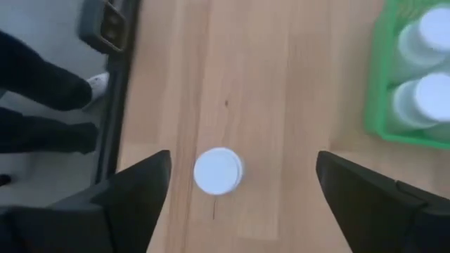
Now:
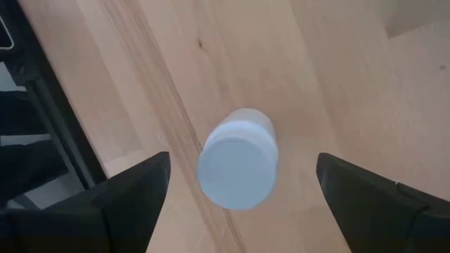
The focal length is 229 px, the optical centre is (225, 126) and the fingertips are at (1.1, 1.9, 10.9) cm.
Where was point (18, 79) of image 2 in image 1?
[109, 68]
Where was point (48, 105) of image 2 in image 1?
[115, 90]
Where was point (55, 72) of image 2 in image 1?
[131, 74]
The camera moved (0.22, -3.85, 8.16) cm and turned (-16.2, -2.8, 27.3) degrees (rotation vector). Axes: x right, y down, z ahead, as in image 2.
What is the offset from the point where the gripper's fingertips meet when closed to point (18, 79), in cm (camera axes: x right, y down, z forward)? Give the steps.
Match in image 1: (109, 68)
Lens distortion: small
With the camera's turn undone = (109, 68) rotated by (16.2, 2.8, -27.3) degrees = (84, 61)
Parallax in x = 84 − 18 = 66 px
Pixels from centre = 84 − 225 = -141 px
Depth = (focal length × move right − pixels from centre × move ahead) ÷ parallax = (229 × 0.22 − (-141) × 8.16) ÷ 66 = (50.38 − (-1150.56)) ÷ 66 = 1200.94 ÷ 66 = 18.2 cm
Right of the camera ≈ -16.7 cm
Down from the camera ≈ -3.7 cm
From the fingertips = (right, down, depth) − fingertips = (-16.7, -3.7, 18.2) − (1.1, 1.9, 10.9) = (-17.8, -5.6, 7.3) cm
Between the fingers? no
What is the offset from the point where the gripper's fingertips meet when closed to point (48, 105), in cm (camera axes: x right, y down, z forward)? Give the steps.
Match in image 1: (115, 90)
Lens distortion: small
With the camera's turn undone = (115, 90) rotated by (16.2, 2.8, -27.3) degrees = (103, 79)
Parallax in x = 103 − 48 = 55 px
Pixels from centre = 103 − 225 = -122 px
Depth = (focal length × move right − pixels from centre × move ahead) ÷ parallax = (229 × 0.22 − (-122) × 8.16) ÷ 55 = (50.38 − (-995.52)) ÷ 55 = 1045.9 ÷ 55 = 19.0 cm
Right of the camera ≈ -14.9 cm
Down from the camera ≈ -1.7 cm
From the fingertips = (right, down, depth) − fingertips = (-14.9, -1.7, 19.0) − (1.1, 1.9, 10.9) = (-16.0, -3.6, 8.1) cm
Between the fingers? no
